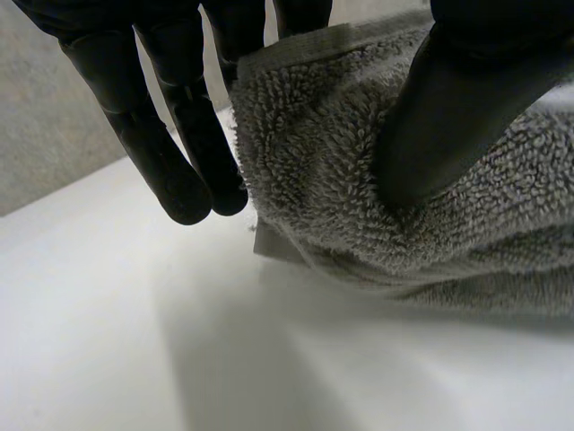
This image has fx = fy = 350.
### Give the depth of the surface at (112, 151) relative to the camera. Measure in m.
0.573 m

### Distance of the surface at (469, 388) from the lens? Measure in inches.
5.6 in

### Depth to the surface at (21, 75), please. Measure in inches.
19.0 in

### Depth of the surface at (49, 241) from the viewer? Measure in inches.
15.4 in

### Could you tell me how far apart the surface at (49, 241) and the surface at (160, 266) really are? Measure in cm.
20.1 cm

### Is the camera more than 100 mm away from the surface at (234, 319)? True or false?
true

